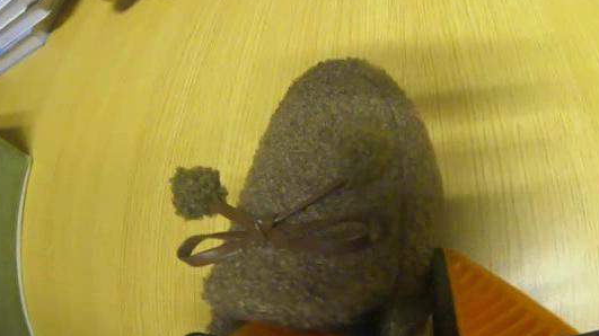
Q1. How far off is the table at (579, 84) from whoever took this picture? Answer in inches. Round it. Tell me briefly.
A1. Maybe 6 inches.

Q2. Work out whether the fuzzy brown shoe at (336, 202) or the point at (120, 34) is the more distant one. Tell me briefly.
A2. The more distant is the point at (120, 34).

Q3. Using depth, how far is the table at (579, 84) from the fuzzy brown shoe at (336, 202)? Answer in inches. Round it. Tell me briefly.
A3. My estimate is 7 inches.

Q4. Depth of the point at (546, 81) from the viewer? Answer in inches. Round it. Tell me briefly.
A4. Roughly 7 inches.

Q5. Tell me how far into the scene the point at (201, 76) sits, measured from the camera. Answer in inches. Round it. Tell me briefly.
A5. Around 11 inches.

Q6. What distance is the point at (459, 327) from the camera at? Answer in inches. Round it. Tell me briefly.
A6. 3 inches from the camera.

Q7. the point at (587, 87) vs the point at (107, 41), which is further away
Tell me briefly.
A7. The point at (107, 41).

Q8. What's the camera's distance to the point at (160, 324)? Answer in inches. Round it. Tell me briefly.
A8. Depth: 8 inches.

